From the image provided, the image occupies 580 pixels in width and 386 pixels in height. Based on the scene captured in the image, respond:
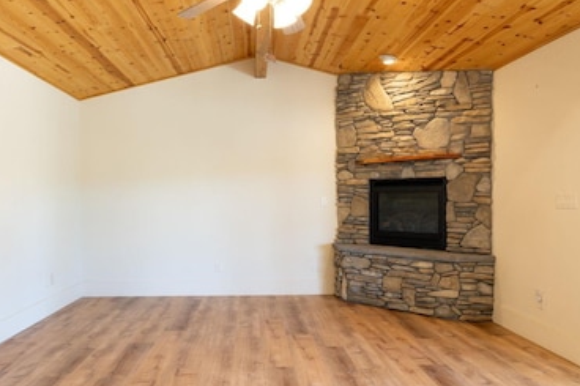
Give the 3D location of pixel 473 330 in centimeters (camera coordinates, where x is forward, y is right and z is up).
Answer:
(356, 166, -127)

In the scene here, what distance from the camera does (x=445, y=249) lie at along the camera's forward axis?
415cm

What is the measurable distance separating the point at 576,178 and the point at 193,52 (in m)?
3.61

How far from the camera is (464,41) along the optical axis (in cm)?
340

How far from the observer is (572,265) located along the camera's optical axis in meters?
3.01

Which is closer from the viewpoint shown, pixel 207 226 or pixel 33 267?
pixel 33 267

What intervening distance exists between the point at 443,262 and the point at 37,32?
413 cm

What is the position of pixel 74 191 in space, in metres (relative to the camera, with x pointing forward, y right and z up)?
(4.40, -2.63, 0.01)

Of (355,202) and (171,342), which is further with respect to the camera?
(355,202)

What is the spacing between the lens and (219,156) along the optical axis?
15.3 ft

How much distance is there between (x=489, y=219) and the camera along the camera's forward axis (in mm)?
4000

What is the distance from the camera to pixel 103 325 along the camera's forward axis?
347 cm

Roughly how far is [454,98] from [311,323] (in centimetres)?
276

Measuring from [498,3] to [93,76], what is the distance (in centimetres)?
372

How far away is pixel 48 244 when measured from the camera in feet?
12.3

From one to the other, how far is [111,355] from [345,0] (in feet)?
10.7

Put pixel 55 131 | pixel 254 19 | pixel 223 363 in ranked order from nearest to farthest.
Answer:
pixel 254 19, pixel 223 363, pixel 55 131

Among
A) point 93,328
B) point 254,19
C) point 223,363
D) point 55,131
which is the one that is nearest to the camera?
point 254,19

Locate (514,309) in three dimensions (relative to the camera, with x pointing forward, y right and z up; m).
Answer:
(3.57, 2.02, -1.07)

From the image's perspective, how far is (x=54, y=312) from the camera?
378cm

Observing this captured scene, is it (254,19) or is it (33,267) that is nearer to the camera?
(254,19)

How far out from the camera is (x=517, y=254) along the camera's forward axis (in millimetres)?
3600

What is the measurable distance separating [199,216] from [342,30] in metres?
2.63
